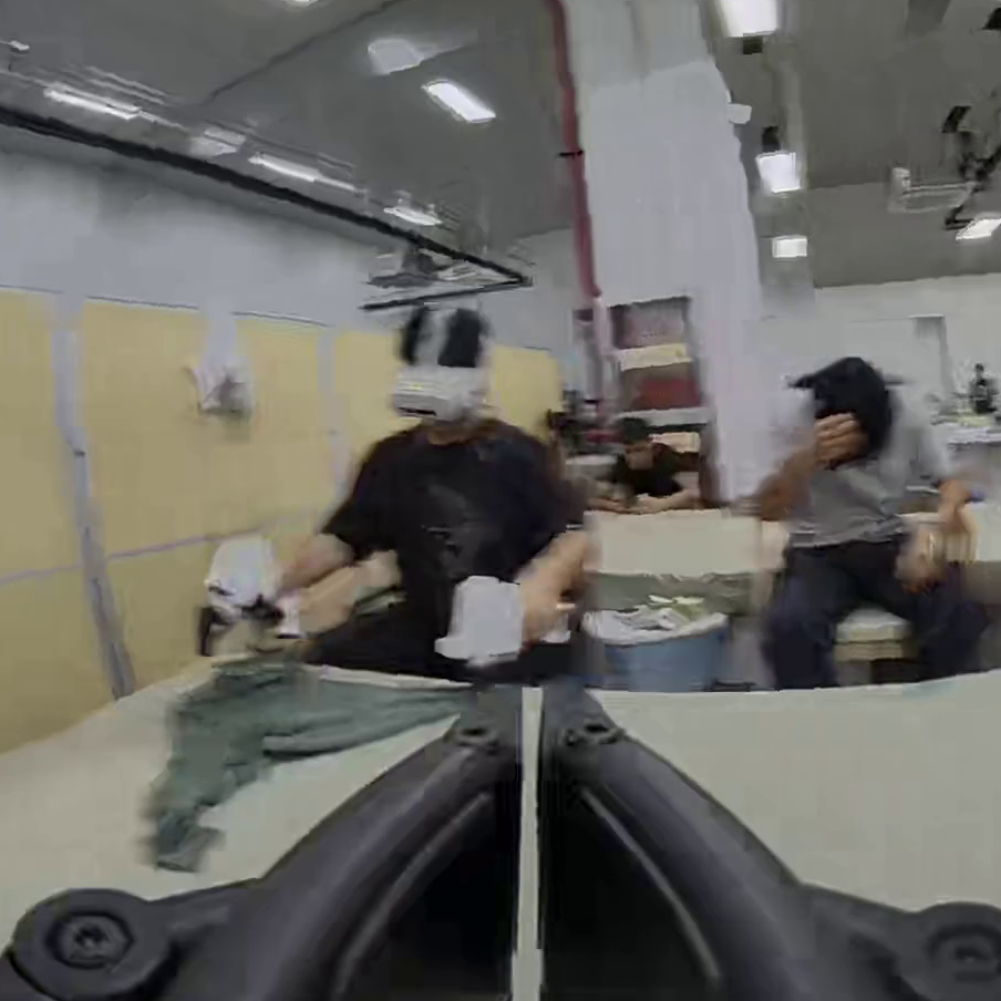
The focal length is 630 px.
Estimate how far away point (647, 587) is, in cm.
190.6
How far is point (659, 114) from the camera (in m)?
4.051
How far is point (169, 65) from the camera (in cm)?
570.8
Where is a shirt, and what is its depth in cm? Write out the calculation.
Location: (475, 506)
Edge pixels: (396, 555), (527, 436)
Apparent span = sqrt((527 - 396)**2 + (555 - 436)**2) = 177 px
Real span ~ 40.9 cm
Distance = focal length * real span / apparent span = 630 * 40.9 / 177 = 145.6 cm
